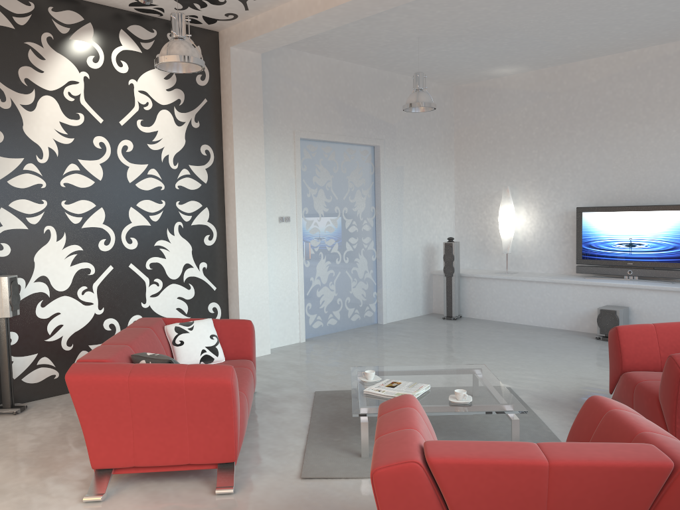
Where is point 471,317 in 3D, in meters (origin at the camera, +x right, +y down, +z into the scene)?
(1.92, 0.91, 8.57)

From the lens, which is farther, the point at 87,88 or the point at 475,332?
the point at 475,332

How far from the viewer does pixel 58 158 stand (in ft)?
16.9

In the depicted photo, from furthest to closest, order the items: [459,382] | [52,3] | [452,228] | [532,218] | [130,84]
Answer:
[452,228]
[532,218]
[130,84]
[52,3]
[459,382]

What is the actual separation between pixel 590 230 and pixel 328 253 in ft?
11.2

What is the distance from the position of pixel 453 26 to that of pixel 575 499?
540 centimetres

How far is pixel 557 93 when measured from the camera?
26.4 ft

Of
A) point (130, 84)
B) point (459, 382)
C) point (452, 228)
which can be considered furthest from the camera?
point (452, 228)

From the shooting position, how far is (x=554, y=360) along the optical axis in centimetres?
605

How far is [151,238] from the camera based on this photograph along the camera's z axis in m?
5.78

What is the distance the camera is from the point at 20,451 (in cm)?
397

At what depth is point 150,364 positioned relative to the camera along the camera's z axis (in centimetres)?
338

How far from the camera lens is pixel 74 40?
17.1 ft

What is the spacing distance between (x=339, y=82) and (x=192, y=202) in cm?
267

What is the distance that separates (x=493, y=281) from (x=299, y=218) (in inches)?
118

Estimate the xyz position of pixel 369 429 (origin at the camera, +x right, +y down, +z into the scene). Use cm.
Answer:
(21, 124, 419)

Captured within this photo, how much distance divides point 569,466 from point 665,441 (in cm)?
45

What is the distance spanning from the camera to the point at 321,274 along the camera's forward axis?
24.7 ft

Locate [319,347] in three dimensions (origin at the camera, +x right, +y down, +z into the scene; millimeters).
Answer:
(-236, 1080, 6869)

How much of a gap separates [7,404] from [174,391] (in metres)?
2.33

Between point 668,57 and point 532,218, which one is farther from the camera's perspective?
point 532,218

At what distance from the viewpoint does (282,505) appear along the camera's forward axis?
124 inches

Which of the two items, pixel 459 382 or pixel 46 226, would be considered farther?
pixel 46 226
